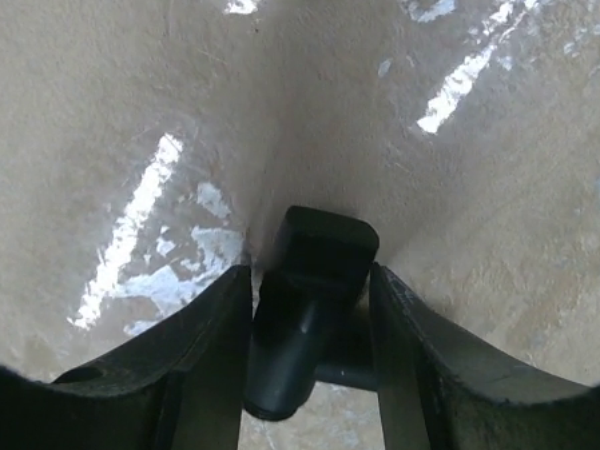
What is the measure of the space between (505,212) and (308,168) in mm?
57

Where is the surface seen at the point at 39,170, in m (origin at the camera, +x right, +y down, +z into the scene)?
(-0.070, -0.015, 0.142)

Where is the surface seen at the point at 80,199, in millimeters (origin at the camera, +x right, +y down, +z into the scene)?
(-60, -7, 146)

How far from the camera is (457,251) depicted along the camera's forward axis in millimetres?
152

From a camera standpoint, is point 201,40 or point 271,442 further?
point 271,442

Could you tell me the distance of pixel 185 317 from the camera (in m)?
0.103

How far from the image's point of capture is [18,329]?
0.548ft

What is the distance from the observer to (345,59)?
0.418 ft

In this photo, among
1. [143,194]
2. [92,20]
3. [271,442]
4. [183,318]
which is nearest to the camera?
[183,318]

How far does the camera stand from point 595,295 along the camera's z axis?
15.9 cm

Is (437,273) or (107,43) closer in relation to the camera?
(107,43)

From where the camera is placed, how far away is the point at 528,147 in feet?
0.450

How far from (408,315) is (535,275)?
0.073m

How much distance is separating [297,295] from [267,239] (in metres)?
0.024

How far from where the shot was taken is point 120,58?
0.128 m

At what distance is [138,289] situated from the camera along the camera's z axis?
0.159 metres

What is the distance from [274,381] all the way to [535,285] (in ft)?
0.272

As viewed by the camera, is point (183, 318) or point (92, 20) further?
point (92, 20)

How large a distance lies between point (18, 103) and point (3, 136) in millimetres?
11

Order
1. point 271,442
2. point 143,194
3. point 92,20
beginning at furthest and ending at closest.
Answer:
point 271,442
point 143,194
point 92,20

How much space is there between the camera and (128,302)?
162 millimetres

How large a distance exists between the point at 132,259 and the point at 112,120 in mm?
42

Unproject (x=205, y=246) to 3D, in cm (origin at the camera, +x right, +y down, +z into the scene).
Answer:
(-2.7, 0.6, 15.2)
